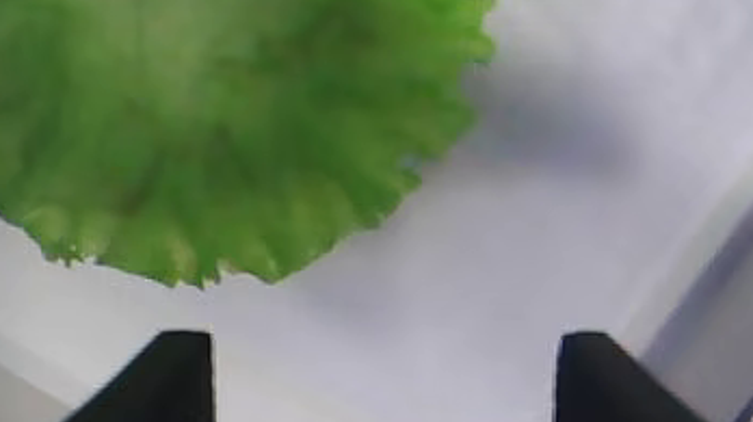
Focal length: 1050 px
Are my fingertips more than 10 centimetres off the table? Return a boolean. false
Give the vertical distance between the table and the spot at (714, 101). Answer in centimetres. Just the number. 0.0
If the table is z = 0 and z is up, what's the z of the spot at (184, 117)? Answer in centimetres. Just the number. 2.0
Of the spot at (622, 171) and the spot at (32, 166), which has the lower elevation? spot at (622, 171)
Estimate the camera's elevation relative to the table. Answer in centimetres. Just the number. 18.9
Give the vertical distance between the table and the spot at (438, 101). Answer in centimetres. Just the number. 2.1
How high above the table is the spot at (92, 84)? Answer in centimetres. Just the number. 2.0
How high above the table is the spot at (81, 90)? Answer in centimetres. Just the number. 2.0
